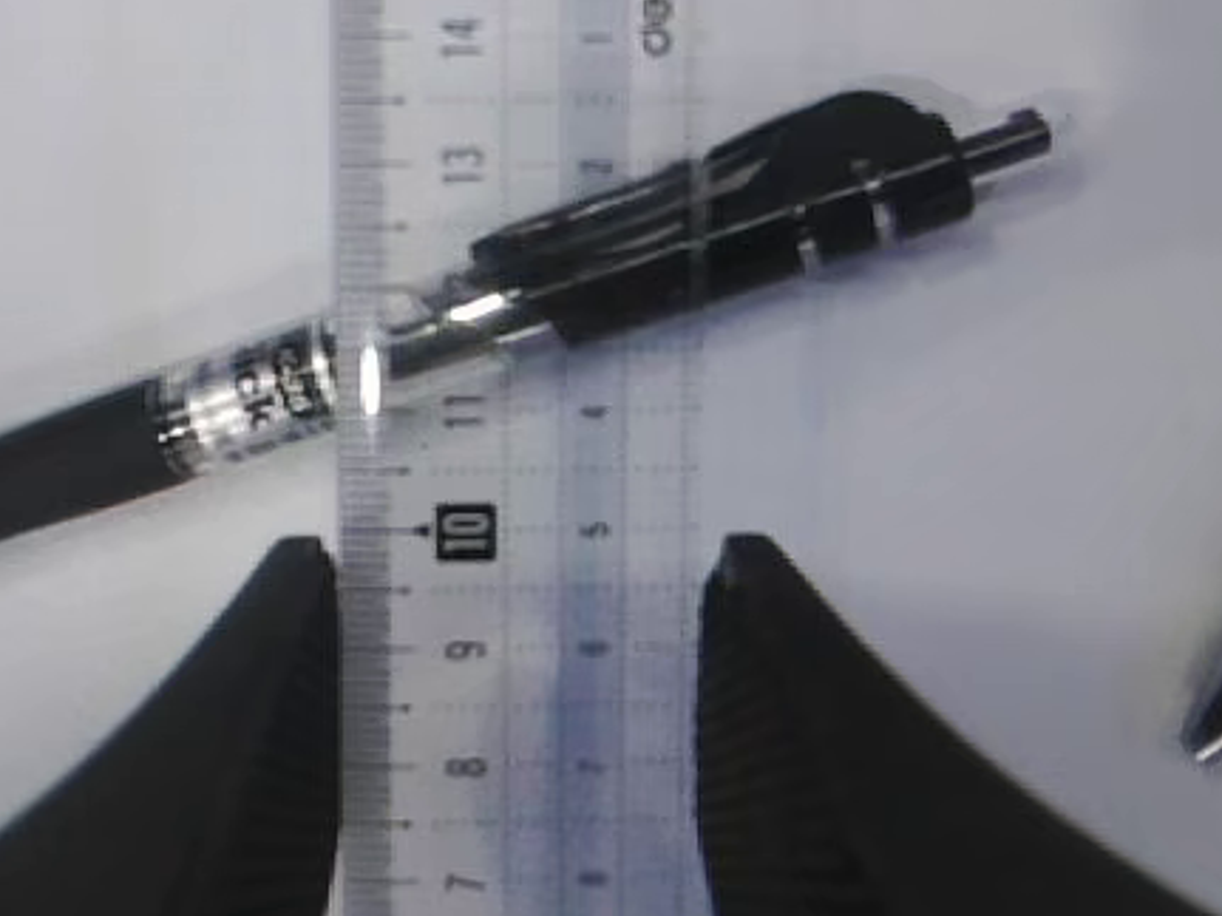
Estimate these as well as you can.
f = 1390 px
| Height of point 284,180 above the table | 0.000 metres. |
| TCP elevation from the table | 0.031 metres. |
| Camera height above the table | 0.149 metres. |
